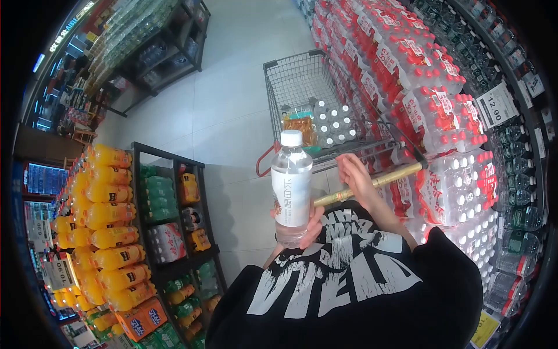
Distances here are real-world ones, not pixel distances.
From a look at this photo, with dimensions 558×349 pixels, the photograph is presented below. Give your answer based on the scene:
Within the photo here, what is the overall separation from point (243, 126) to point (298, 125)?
796mm

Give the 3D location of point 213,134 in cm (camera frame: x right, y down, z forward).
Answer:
(-70.2, -46.2, 159.9)

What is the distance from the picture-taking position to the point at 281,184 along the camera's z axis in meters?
0.256

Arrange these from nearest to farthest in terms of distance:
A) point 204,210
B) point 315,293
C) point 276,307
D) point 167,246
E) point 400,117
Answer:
point 276,307 < point 315,293 < point 400,117 < point 167,246 < point 204,210

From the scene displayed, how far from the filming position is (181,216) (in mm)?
1079

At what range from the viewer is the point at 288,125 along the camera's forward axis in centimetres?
94.0

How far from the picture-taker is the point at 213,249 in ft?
4.562

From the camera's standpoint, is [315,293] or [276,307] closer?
[276,307]

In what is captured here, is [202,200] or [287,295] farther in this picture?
[202,200]

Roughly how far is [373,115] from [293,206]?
75.5 cm

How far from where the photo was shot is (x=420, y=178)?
1.870ft

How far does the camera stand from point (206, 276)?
45.76 inches

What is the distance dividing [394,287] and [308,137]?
85.2cm

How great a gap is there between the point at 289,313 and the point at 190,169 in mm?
1485

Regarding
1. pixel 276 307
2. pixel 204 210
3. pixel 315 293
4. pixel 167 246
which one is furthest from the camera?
pixel 204 210

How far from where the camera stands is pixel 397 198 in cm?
75.7

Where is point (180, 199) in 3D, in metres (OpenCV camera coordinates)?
(-0.773, 0.127, 1.153)

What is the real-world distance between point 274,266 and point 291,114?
0.823 metres

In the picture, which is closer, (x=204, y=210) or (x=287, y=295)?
(x=287, y=295)

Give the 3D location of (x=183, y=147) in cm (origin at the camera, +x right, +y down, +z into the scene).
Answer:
(-105.1, -35.2, 161.7)

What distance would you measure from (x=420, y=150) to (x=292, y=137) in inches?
22.99

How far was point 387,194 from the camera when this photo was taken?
2.830ft

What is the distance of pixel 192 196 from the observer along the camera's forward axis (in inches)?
49.93
